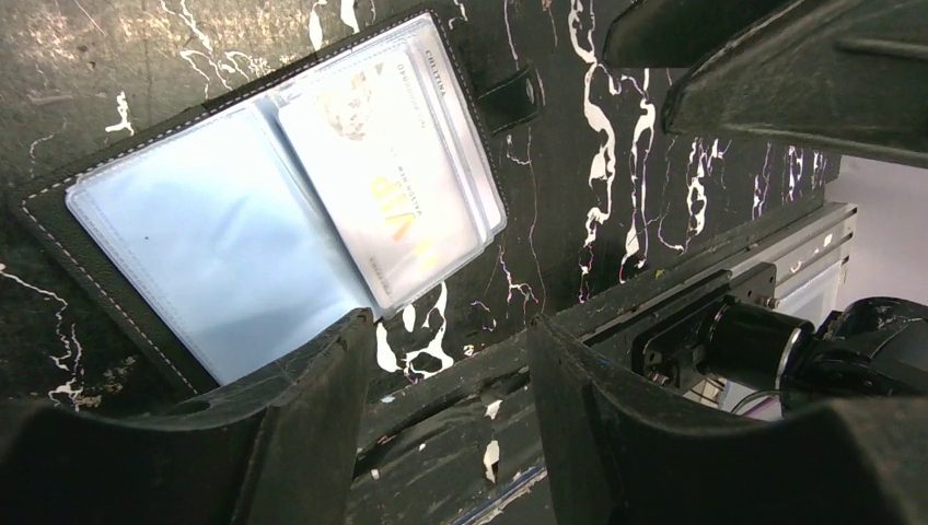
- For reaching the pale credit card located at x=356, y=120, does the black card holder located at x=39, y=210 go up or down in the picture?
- up
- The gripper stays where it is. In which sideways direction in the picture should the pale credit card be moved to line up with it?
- right
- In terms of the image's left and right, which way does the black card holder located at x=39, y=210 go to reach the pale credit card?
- right
